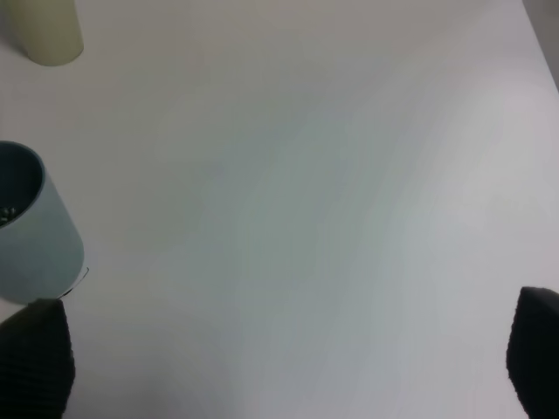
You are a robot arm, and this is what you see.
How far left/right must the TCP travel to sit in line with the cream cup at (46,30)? 16.9 centimetres left
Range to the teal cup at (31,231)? 25.0 centimetres
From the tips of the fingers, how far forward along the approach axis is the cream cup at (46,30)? 33.0 centimetres
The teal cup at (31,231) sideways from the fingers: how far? 11.4 centimetres left
